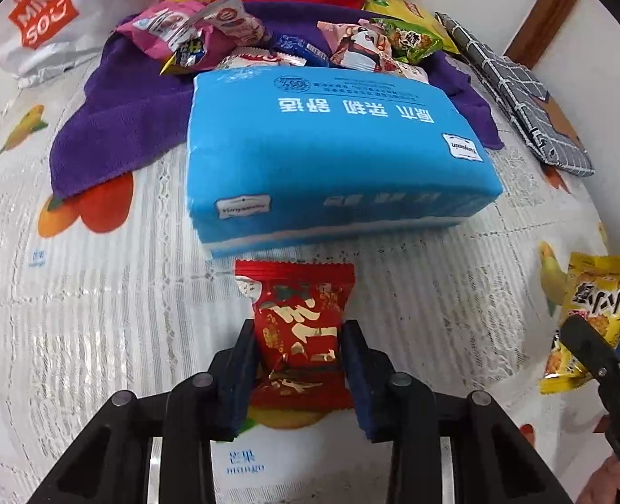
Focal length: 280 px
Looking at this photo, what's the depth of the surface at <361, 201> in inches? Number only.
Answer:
4.2
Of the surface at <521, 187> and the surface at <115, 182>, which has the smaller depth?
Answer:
surface at <115, 182>
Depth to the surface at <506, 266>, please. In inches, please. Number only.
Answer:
6.8
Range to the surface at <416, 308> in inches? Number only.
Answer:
5.7
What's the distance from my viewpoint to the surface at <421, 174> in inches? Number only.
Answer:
4.2
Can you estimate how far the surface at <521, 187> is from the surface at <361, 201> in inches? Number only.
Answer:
9.0
